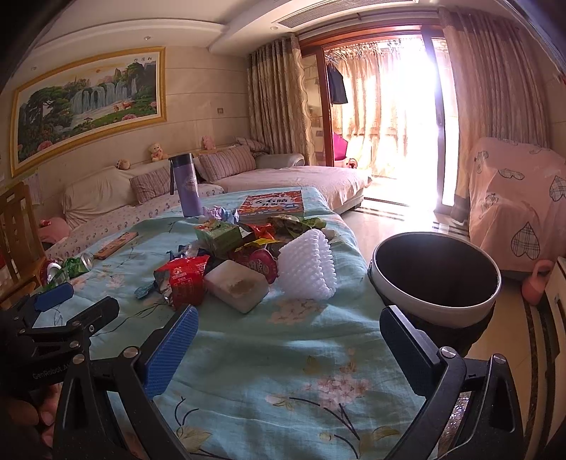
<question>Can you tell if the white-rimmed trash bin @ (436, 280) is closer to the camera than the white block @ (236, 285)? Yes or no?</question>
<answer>no</answer>
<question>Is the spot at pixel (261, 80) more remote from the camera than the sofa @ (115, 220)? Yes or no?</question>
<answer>yes</answer>
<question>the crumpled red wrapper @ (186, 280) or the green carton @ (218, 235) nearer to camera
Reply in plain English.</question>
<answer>The nearer one is the crumpled red wrapper.</answer>
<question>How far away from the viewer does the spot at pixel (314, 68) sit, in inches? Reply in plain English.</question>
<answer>Around 86.3 inches.</answer>
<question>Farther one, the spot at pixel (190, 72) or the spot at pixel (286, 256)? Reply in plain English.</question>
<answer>The spot at pixel (190, 72) is more distant.</answer>
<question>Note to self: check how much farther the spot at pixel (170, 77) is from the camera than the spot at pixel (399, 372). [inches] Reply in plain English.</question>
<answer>My estimate is 65.4 inches.</answer>
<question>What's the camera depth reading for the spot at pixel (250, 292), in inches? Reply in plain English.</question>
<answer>Approximately 9.6 inches.</answer>
